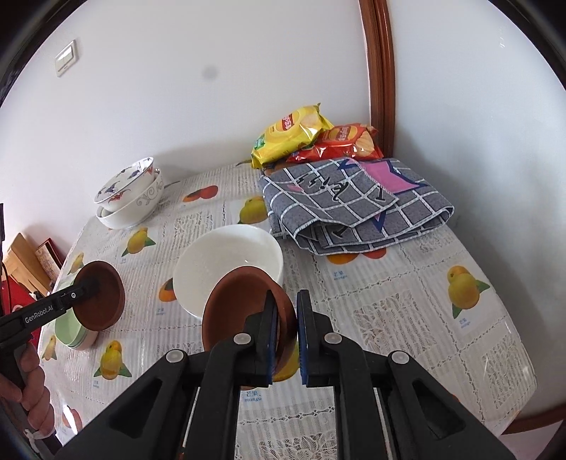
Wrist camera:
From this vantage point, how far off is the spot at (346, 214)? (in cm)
29.1
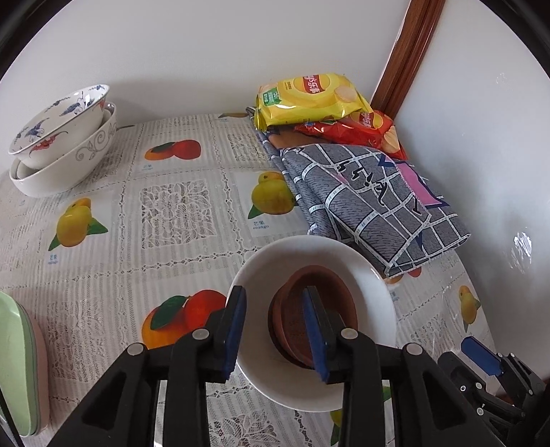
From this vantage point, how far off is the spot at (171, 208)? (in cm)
22.3
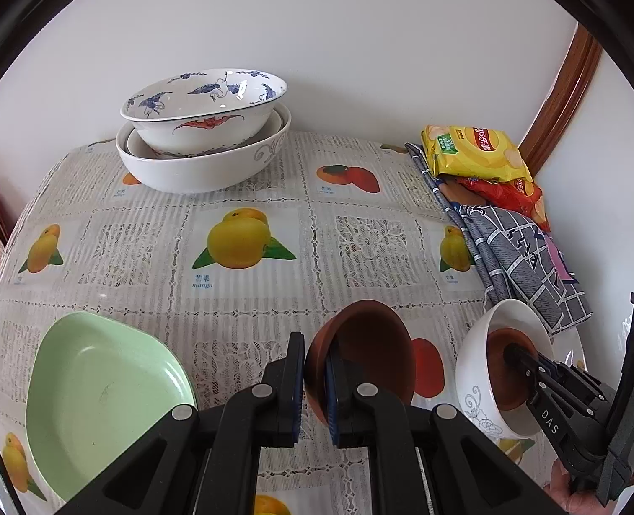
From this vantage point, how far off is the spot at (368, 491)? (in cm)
12.5
